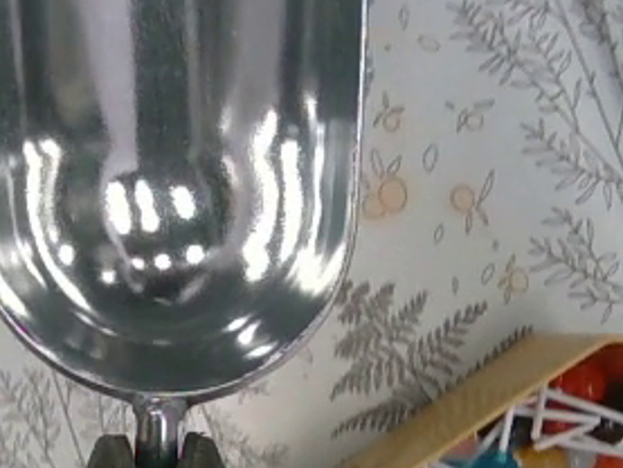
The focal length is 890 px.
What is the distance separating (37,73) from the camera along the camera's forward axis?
0.131 meters

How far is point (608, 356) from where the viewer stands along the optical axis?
29.0 centimetres

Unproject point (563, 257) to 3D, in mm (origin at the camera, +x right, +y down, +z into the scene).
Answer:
(85, 9, 319)

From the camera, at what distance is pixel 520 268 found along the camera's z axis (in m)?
0.316

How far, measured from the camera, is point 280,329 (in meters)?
0.135

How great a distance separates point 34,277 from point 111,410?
0.162 meters

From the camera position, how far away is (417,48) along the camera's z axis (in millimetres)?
315

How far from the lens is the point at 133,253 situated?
0.445 ft

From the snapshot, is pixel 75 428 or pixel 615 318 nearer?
pixel 75 428

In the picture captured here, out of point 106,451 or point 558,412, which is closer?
point 106,451

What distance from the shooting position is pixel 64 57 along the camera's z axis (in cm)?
13.2

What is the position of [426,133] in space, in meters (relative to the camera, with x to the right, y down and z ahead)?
(0.037, -0.033, 0.313)

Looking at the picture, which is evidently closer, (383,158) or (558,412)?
(558,412)

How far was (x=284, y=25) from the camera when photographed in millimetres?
136

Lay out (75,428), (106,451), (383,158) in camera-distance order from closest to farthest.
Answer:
1. (106,451)
2. (75,428)
3. (383,158)

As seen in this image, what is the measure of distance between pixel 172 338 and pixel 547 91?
22.3 cm

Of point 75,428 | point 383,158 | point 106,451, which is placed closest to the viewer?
point 106,451

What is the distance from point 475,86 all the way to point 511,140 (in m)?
0.022

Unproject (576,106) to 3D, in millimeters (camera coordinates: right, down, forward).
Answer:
(89, -42, 325)

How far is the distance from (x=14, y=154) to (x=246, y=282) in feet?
0.132

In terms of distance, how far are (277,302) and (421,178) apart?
0.183 meters

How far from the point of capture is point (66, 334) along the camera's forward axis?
5.19 inches

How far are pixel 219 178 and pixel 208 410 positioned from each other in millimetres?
168
